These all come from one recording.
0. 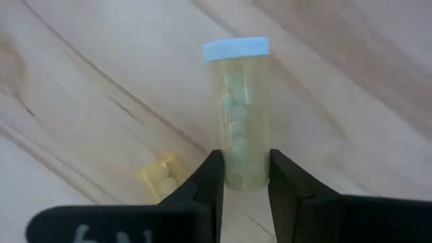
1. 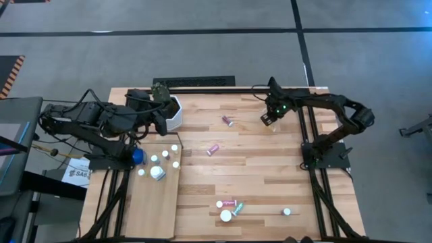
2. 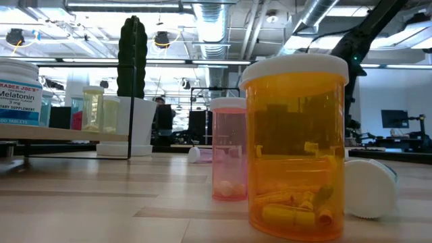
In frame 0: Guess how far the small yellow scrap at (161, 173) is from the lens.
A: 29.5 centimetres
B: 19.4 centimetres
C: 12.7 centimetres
C
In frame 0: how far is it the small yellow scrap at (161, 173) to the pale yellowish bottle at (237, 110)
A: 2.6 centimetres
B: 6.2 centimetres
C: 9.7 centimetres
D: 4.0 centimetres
B
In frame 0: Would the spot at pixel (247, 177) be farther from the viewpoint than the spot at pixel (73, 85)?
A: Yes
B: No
B
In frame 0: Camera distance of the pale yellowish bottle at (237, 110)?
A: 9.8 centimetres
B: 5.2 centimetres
A
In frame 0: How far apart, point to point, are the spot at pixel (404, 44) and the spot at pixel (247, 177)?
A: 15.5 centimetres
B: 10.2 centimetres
B
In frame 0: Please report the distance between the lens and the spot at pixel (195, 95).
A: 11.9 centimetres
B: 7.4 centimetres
A
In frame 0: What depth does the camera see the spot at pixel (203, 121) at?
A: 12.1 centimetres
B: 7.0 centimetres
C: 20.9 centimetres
A
